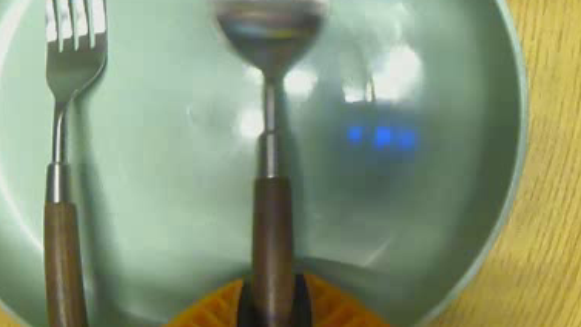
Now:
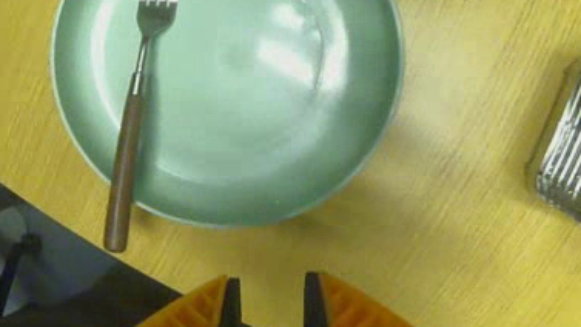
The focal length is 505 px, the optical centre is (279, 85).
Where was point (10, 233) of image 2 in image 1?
out of view
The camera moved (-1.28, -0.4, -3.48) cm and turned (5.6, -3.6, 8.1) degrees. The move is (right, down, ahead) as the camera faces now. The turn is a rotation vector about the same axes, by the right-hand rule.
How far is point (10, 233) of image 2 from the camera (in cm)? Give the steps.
In image 1: out of view, so can't triangulate
Estimated depth ≈ 102.0 cm
